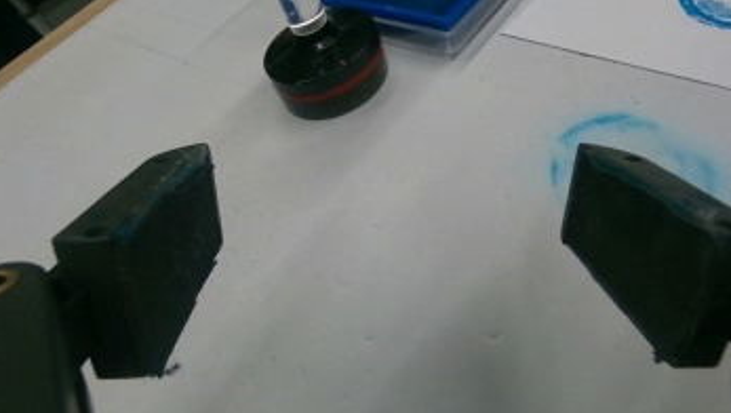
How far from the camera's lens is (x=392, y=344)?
5.33 inches

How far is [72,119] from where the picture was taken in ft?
0.894

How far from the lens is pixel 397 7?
8.31 inches

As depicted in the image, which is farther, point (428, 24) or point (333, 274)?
point (428, 24)

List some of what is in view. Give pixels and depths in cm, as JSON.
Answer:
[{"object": "stamp", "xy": [325, 64], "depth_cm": 18.8}]

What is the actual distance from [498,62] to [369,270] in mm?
106

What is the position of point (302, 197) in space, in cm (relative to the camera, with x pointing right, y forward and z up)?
(-2.5, 18.0, 0.4)

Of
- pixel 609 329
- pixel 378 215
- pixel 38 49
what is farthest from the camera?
pixel 38 49

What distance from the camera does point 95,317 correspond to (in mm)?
70

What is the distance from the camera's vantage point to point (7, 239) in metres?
0.221

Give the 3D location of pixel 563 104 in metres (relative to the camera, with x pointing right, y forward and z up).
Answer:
(0.073, 0.168, 0.038)

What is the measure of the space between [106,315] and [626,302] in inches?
3.55

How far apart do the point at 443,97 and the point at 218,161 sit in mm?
104

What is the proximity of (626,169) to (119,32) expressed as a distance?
35.1 centimetres

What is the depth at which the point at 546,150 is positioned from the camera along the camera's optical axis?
15.8 cm

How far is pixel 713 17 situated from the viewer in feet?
0.557

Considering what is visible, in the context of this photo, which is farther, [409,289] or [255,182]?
[255,182]

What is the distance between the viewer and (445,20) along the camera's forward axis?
192 millimetres
